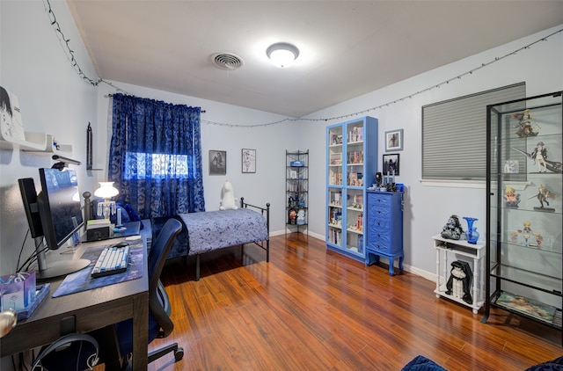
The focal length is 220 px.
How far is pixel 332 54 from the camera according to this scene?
7.85ft

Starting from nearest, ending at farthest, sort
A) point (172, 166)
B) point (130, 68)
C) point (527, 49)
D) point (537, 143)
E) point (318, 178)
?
point (537, 143) → point (527, 49) → point (130, 68) → point (172, 166) → point (318, 178)

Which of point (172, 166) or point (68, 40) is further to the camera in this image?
point (172, 166)

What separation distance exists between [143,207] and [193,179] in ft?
2.69

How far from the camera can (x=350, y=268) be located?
3.13m

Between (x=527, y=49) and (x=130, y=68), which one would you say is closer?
(x=527, y=49)

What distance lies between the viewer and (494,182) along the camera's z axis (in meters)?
2.08

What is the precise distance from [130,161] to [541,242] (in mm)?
4523

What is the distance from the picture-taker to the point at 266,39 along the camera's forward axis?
212 cm

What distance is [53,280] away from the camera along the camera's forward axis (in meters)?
1.11

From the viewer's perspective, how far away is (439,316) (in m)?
2.08

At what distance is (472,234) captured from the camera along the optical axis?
224cm

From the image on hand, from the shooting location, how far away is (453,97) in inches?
102

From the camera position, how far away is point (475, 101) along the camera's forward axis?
2.42 m

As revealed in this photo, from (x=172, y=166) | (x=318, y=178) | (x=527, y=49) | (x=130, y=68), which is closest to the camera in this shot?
(x=527, y=49)

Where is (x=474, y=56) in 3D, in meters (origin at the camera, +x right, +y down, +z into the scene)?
(2.07, -1.38, 2.40)

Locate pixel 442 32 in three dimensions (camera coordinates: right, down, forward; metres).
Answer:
(1.44, -1.38, 2.02)

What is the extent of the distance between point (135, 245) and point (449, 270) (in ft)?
10.2

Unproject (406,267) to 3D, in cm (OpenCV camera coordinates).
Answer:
(169, 111, 303)

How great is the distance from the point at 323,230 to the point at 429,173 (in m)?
2.17

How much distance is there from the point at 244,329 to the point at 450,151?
290 cm

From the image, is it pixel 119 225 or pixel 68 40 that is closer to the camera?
pixel 68 40

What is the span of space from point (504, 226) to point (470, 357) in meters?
1.19
